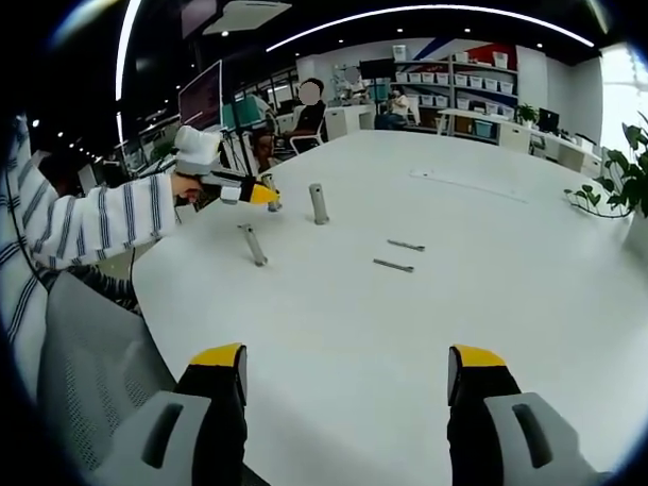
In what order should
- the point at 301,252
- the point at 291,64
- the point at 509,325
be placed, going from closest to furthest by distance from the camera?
the point at 509,325
the point at 301,252
the point at 291,64

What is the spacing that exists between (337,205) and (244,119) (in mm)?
1679

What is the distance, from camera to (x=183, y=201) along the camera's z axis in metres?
0.31

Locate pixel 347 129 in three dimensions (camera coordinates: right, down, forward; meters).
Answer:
(0.345, -1.735, 3.118)

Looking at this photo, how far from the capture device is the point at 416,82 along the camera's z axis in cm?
375.7

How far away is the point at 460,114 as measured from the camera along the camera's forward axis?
2174 millimetres

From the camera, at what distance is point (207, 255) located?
1.166ft

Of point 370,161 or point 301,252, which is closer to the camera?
point 301,252

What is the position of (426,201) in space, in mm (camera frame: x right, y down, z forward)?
(186, -77, 378)

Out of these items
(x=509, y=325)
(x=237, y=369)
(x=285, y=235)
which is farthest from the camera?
(x=285, y=235)

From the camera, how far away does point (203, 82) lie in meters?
0.54

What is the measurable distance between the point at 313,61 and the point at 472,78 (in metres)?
3.98

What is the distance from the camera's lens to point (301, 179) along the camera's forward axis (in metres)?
0.56

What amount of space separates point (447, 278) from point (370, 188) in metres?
0.27

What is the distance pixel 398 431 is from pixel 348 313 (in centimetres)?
12.8

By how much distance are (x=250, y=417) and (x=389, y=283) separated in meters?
0.20

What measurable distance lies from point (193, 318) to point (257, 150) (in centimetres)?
223.4

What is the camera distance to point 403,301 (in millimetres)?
220

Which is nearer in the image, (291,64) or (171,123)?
(171,123)

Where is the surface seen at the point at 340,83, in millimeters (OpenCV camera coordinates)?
(356, -4044, 4673)

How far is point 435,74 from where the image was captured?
340.0 centimetres

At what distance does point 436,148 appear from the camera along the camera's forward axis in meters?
0.67

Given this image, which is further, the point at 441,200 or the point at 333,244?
the point at 441,200
